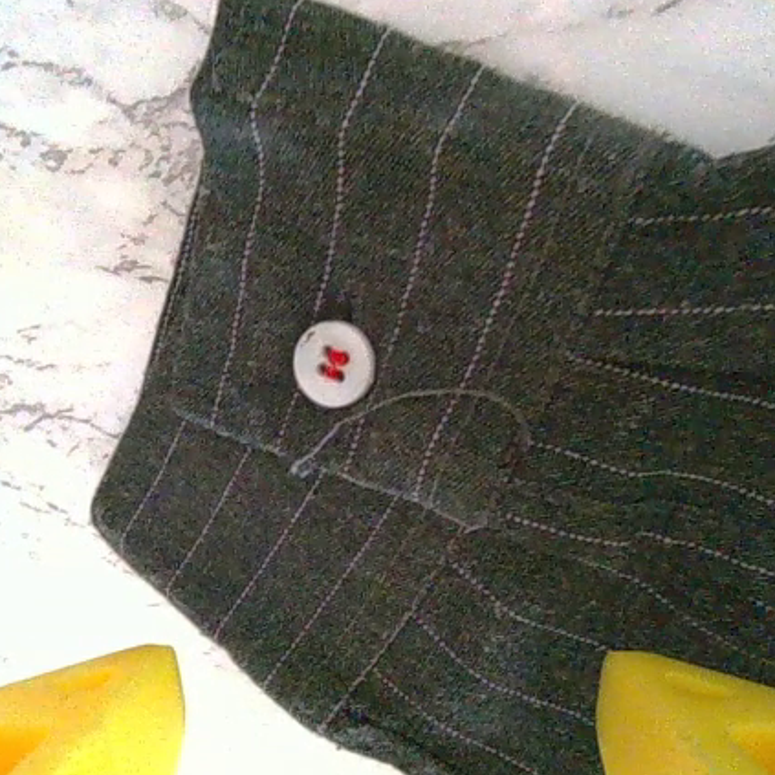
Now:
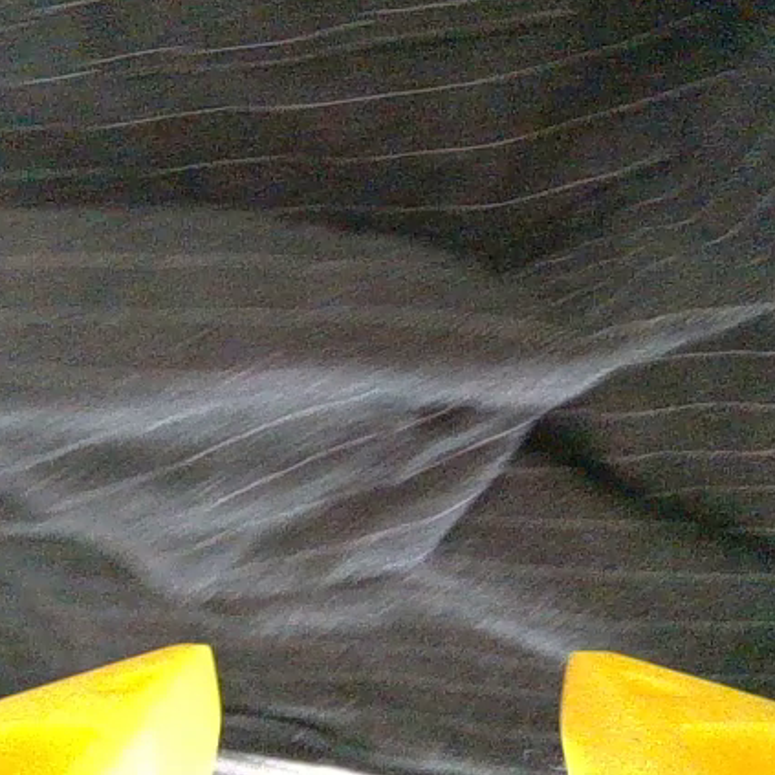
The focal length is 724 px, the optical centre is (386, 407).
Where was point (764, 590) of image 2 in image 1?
out of view
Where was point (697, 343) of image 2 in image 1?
out of view
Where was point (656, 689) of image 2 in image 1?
on the gripper
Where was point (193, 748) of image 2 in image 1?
on the gripper
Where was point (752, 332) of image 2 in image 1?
out of view
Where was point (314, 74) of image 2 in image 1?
out of view
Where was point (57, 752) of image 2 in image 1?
on the gripper
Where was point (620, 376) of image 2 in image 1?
out of view
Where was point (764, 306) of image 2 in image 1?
out of view
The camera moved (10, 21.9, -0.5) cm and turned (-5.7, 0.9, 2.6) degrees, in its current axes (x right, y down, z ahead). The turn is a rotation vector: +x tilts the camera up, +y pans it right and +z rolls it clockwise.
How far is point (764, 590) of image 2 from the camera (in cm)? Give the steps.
In image 1: out of view, so can't triangulate
Estimated depth ~ 17.2 cm
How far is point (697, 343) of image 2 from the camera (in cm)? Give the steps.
In image 1: out of view, so can't triangulate
Estimated depth ~ 15.3 cm
